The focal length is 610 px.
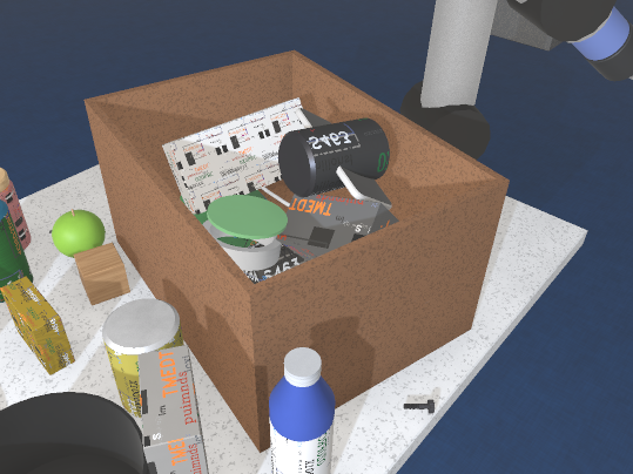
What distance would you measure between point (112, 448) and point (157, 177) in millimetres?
267

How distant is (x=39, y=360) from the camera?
693 millimetres

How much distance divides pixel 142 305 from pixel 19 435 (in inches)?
6.19

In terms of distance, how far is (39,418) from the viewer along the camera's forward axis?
0.56 metres

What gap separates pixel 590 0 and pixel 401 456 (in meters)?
0.59

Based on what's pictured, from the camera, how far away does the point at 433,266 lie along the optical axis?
24.13 inches

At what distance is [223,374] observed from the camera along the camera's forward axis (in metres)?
0.62

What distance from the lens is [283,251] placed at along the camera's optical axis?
0.75 meters

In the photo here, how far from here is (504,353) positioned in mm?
1521

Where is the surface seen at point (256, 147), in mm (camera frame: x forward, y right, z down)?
(766, -76, -114)

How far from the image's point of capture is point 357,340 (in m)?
0.60

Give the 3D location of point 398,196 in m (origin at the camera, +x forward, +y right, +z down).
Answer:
(0.760, 0.103, -0.051)

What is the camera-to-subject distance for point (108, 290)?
2.507ft

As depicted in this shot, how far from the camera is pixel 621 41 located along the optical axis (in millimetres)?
821

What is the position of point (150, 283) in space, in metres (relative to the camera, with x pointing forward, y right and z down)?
(0.770, -0.210, 0.059)
